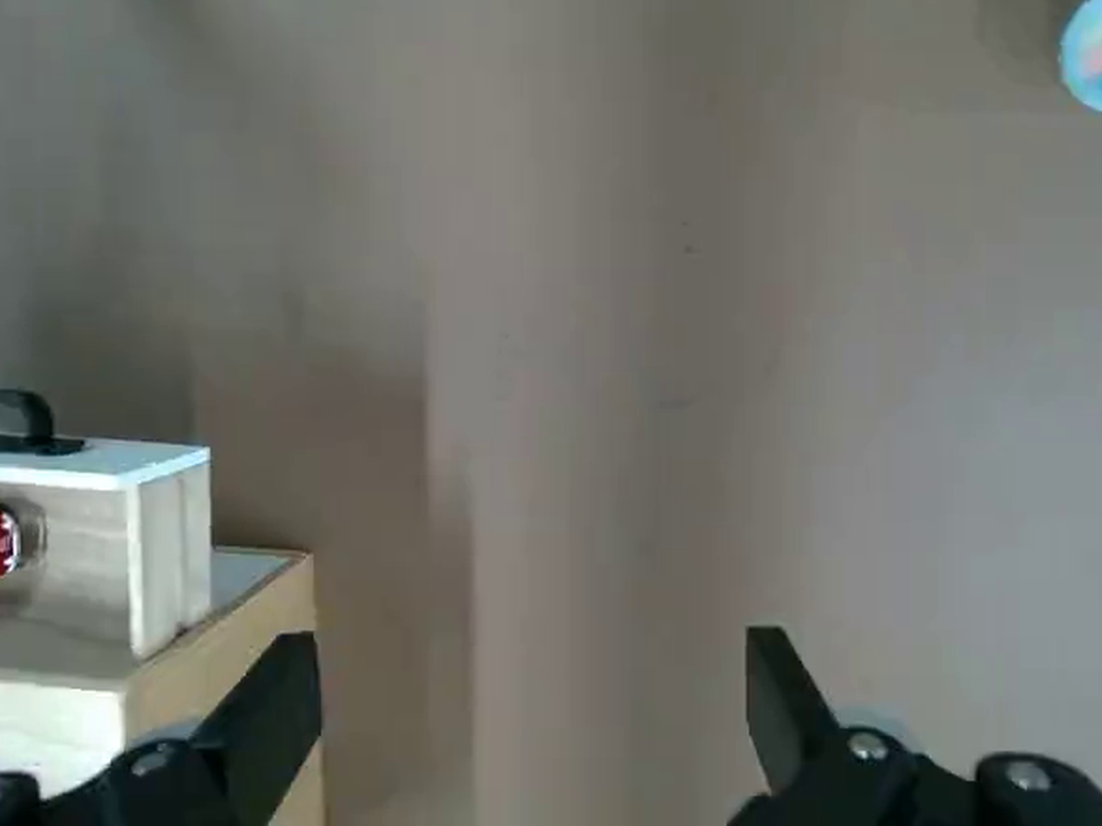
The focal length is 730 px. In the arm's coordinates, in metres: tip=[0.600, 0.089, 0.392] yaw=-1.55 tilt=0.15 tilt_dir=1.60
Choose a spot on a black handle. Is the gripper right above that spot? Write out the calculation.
Black handle: at (36, 440)
Where the gripper would land: (648, 392)
Offset right in the image ≈ -0.361 m
Offset up in the image ≈ -0.013 m
Image right, in the arm's axes = (cos(yaw), sin(yaw)) = (cos(-1.55), sin(-1.55)) = (0.021, -1.000)
Image up, in the arm's axes = (-sin(yaw), cos(yaw)) = (1.000, 0.021)
Move = offset right · image right + offset up · image up = -0.361 · (0.021, -1.000) + (-0.013) · (1.000, 0.021) = (-0.021, 0.361) m
New position = tip + move = (0.600, 0.089) + (-0.021, 0.361) = (0.579, 0.450) m
Distance to move = √((-0.021)² + 0.361²) = 0.362 m
Lined up (within 0.02 m)? 0.362 ≥ 0.02, so no
